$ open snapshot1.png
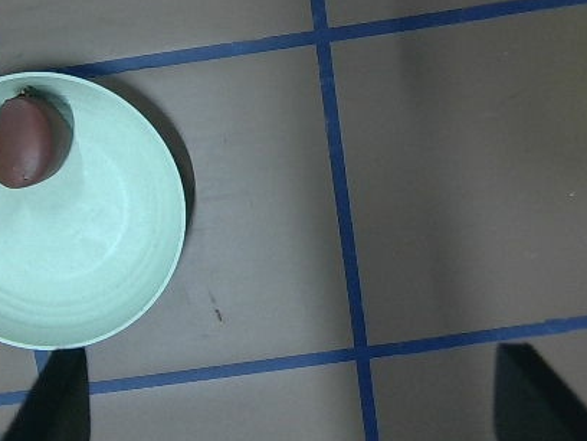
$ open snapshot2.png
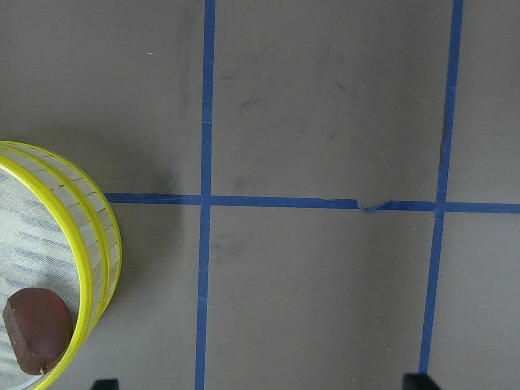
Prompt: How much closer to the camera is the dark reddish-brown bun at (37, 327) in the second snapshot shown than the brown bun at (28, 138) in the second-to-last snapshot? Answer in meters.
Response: 0.095 m.

